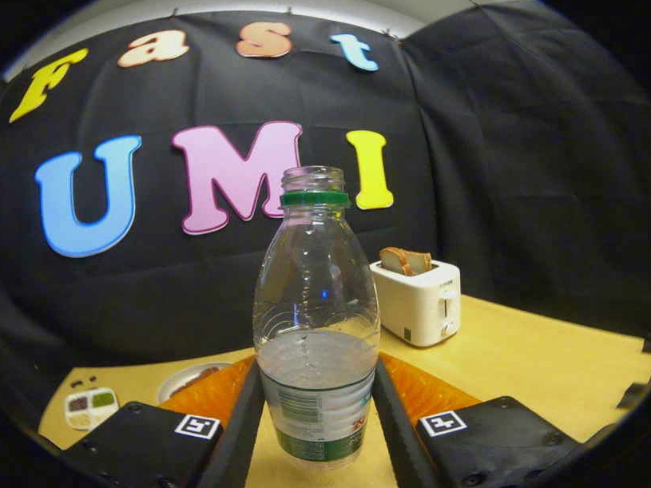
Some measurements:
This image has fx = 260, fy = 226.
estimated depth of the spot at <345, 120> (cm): 77.0
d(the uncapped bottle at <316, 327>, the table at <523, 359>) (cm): 46.3
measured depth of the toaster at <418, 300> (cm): 43.1
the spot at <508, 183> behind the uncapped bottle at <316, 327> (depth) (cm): 67.9
